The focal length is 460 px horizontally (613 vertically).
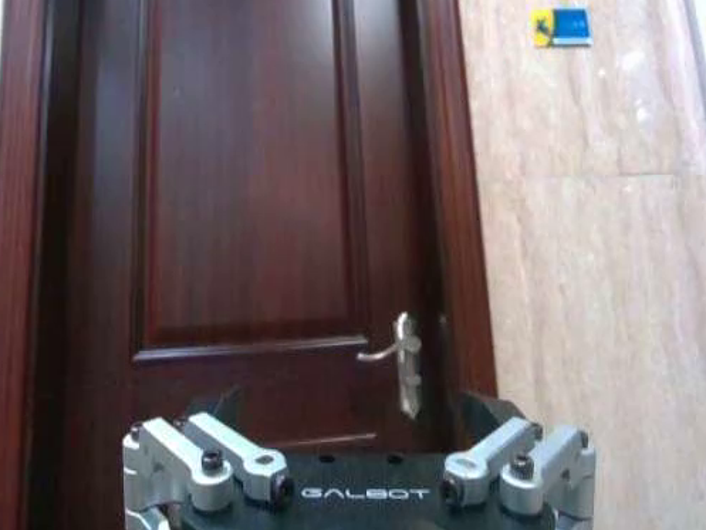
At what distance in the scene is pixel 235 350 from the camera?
83.4cm

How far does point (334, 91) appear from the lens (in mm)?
947

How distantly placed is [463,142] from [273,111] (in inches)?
14.80

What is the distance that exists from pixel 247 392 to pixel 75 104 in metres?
0.533

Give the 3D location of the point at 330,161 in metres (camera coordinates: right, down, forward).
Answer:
(-0.047, -0.157, 0.921)

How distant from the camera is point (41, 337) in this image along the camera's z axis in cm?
71.9

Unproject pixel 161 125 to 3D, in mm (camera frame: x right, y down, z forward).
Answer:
(-380, -207, 886)

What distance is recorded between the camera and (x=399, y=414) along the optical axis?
2.809 feet

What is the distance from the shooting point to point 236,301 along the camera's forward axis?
2.788 feet

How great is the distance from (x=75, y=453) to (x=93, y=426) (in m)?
0.041

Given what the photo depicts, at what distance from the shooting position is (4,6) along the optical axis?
2.524ft

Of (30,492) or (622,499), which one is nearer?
(30,492)

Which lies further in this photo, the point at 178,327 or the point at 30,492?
the point at 178,327

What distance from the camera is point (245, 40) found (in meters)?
0.940

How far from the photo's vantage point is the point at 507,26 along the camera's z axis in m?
0.910

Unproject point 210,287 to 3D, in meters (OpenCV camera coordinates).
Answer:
(-0.266, 0.031, 0.848)

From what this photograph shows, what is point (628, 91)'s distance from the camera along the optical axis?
91.7 cm

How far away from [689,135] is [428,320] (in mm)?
571

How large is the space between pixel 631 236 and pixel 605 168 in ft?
0.340

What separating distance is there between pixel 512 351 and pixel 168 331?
60.6 cm
